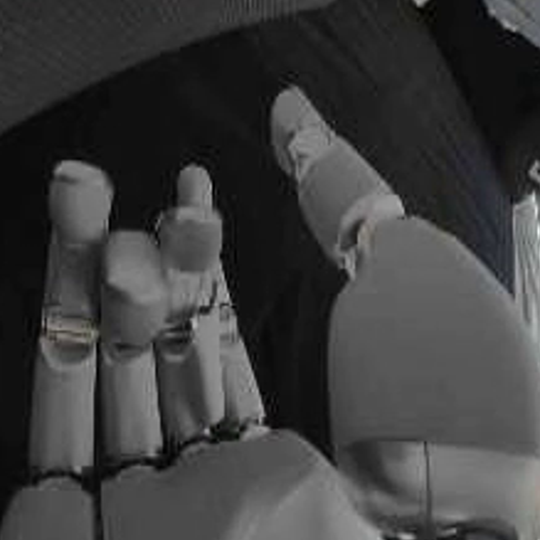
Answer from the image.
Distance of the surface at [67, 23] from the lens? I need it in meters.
0.202
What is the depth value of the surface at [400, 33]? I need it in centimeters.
203.1
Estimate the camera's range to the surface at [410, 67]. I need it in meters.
2.079
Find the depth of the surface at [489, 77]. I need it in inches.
93.9
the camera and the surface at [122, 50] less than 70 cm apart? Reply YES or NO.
YES
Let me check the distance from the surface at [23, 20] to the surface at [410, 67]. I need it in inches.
97.4
